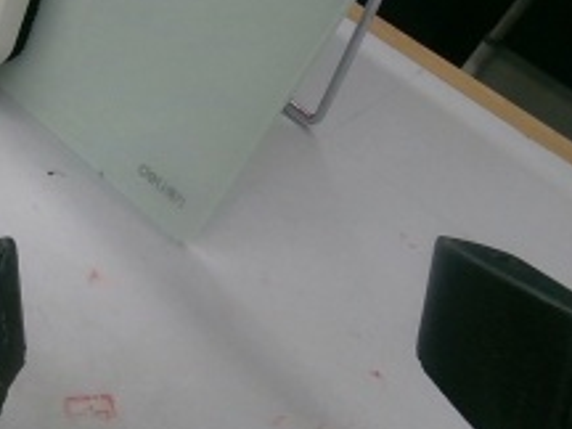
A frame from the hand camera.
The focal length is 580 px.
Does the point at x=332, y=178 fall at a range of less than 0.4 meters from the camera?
Yes.
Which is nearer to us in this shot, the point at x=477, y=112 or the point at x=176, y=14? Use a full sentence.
The nearer to the camera, of the point at x=477, y=112 and the point at x=176, y=14, is the point at x=176, y=14.
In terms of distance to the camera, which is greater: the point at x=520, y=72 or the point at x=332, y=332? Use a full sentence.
Of the point at x=520, y=72 and the point at x=332, y=332, the one with the larger depth is the point at x=520, y=72.
